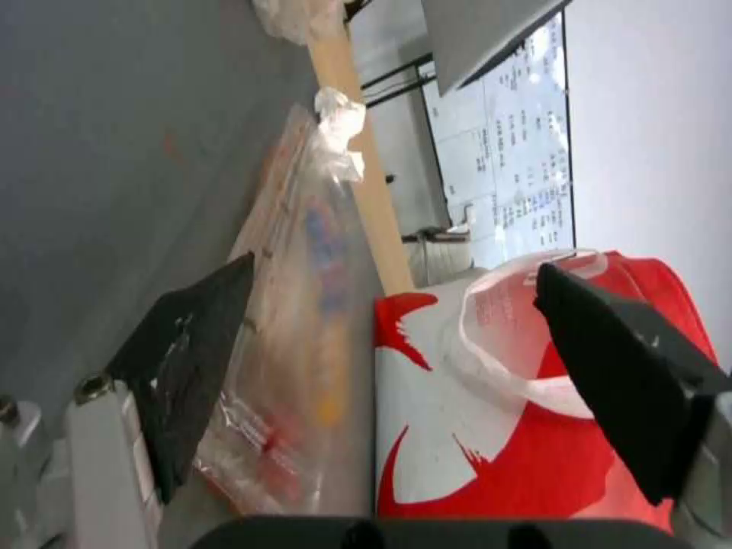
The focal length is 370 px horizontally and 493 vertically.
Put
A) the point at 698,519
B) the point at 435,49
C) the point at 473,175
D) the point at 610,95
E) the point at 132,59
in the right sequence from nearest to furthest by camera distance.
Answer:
the point at 698,519 → the point at 132,59 → the point at 435,49 → the point at 610,95 → the point at 473,175

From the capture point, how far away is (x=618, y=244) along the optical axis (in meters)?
3.02

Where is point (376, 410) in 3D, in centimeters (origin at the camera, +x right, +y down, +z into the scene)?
(1.2, 10.8, 39.7)

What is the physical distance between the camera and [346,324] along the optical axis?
1.198ft

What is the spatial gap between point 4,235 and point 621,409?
0.561 feet

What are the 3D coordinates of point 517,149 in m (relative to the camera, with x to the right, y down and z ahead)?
(1.170, -0.735, 2.833)

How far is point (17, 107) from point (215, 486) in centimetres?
12.7

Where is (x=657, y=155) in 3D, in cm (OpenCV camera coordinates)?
(214.1, -66.6, 267.5)

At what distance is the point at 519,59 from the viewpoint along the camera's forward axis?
99.90 inches

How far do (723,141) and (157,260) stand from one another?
3657 millimetres

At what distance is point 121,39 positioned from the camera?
6.20 inches

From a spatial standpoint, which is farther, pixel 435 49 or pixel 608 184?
pixel 608 184

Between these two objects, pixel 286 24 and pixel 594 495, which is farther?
pixel 286 24

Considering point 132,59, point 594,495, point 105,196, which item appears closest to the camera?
point 105,196

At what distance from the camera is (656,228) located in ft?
9.61

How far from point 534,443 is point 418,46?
2.87m

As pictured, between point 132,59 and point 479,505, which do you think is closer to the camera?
point 132,59

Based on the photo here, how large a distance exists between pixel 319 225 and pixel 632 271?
26.7cm

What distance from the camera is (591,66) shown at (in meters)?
2.46

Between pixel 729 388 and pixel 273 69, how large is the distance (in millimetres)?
312

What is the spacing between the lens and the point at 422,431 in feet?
1.11

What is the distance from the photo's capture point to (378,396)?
15.65 inches

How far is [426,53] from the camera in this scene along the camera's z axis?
9.074ft
